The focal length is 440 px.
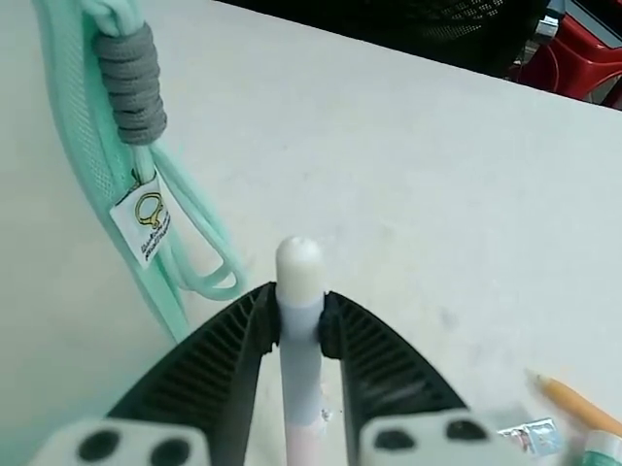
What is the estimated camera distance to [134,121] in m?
0.128

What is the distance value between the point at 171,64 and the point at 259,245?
6.96 inches

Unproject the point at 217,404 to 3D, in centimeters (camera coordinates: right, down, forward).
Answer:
(-2.1, 3.4, 8.8)

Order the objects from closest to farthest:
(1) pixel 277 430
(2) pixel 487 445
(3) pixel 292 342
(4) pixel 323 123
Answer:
(2) pixel 487 445 < (3) pixel 292 342 < (1) pixel 277 430 < (4) pixel 323 123

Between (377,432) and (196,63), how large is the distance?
0.342m

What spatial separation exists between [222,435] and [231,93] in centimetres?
30.0

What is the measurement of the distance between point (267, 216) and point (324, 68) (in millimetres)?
157

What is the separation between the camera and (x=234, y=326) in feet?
0.381

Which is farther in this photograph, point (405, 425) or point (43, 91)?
point (43, 91)

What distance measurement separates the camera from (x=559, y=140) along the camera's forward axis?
0.371m

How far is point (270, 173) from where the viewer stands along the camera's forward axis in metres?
0.308

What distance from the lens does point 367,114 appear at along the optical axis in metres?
0.353

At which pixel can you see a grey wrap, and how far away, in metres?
[130, 57], 0.116 metres

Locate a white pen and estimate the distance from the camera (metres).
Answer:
[298, 290], 0.124 metres

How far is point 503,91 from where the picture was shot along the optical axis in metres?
0.394

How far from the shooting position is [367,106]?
35.7 centimetres

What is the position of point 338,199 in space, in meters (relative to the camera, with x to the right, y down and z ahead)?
(0.012, -0.024, 0.305)

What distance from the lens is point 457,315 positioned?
0.275m

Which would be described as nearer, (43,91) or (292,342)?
(292,342)
